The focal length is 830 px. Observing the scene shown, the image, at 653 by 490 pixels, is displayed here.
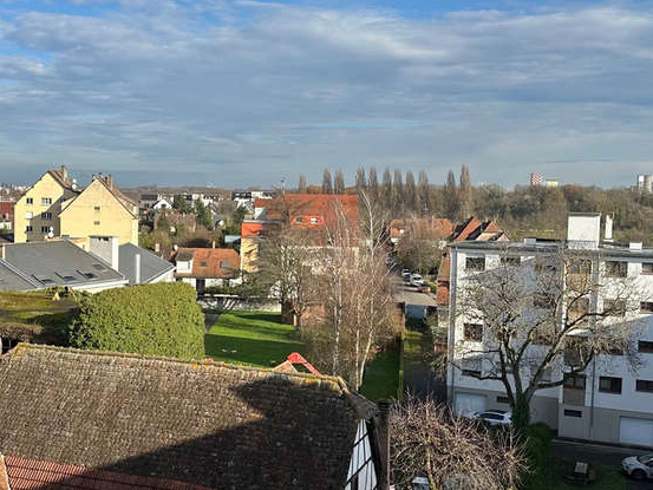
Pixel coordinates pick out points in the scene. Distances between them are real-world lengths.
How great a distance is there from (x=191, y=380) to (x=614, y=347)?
2294 centimetres

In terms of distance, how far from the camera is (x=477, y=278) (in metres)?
38.3

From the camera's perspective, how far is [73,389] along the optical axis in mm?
17198

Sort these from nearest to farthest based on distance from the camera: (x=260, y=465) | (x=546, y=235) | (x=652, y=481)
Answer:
(x=260, y=465), (x=652, y=481), (x=546, y=235)

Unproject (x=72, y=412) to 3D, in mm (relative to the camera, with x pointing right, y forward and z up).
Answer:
(-5252, 16749, -3481)

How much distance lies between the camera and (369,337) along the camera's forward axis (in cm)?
4281

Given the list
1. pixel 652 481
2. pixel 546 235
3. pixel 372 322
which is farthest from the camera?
pixel 546 235

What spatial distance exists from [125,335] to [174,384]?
730 cm

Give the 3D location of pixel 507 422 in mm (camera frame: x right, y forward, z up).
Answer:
(7427, 35745, -7403)

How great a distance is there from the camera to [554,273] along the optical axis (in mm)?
36555

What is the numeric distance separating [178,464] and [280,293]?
49.7m

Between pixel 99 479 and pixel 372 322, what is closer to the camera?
pixel 99 479

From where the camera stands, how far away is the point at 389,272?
54.8 m

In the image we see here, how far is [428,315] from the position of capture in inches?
2341

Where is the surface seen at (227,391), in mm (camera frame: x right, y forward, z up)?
(-1983, 16432, -2919)

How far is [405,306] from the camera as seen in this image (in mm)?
65509

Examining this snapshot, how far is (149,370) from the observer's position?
56.3 feet

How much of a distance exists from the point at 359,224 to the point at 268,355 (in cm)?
1731

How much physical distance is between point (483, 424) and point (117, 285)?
83.1 feet

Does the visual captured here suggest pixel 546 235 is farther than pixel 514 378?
Yes

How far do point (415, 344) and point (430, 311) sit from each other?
33.9 ft

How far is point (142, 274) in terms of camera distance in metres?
54.8
